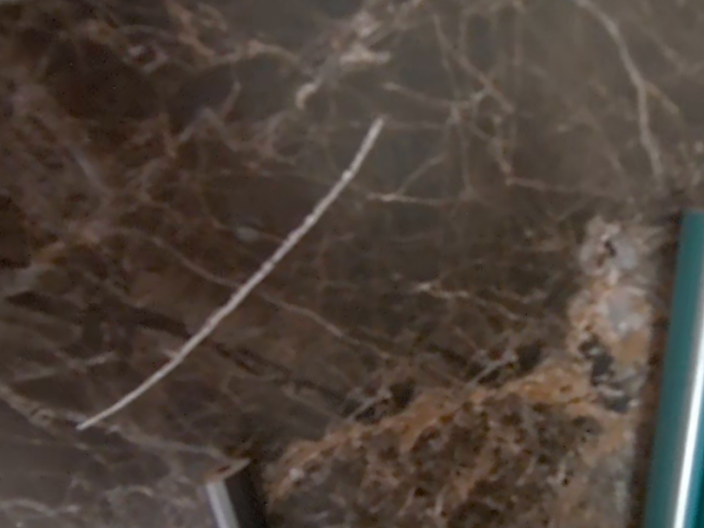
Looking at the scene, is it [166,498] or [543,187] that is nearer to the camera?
[543,187]

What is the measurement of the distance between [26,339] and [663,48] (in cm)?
10.2

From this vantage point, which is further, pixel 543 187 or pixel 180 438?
pixel 180 438

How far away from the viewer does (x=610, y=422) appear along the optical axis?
0.259ft

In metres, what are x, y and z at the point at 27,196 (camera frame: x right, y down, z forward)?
(-0.045, -0.008, 0.100)

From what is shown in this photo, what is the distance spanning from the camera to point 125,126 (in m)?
0.094

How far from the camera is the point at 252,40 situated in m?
0.087

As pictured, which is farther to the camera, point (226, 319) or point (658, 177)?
point (226, 319)

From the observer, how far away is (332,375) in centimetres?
9.0

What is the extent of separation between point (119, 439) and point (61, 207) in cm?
3.4

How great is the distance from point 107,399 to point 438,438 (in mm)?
53

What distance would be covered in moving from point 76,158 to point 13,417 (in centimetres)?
4.1

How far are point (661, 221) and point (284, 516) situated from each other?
72 millimetres

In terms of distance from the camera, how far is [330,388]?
0.298 ft

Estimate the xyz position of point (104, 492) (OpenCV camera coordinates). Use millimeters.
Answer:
(-39, 36, 105)

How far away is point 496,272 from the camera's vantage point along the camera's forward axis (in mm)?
81

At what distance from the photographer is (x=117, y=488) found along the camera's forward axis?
10.4 centimetres

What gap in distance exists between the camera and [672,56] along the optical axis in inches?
2.79

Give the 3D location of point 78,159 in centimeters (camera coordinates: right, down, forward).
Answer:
(-3.7, -1.3, 9.7)

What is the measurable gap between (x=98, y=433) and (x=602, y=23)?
0.095 m

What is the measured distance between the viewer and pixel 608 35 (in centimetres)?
7.3
